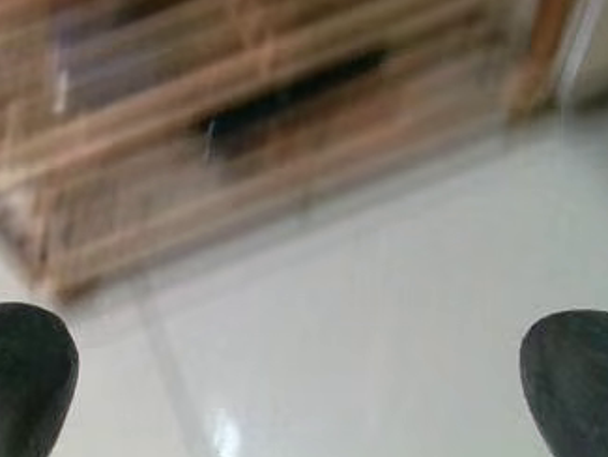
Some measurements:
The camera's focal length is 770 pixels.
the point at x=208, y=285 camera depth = 34.5 inches
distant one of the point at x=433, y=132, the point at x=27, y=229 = The point at x=433, y=132
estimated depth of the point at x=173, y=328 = 33.8 inches
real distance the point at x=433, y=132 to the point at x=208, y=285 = 12.5 inches
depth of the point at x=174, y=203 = 34.3 inches
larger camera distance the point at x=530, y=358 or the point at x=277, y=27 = The point at x=277, y=27
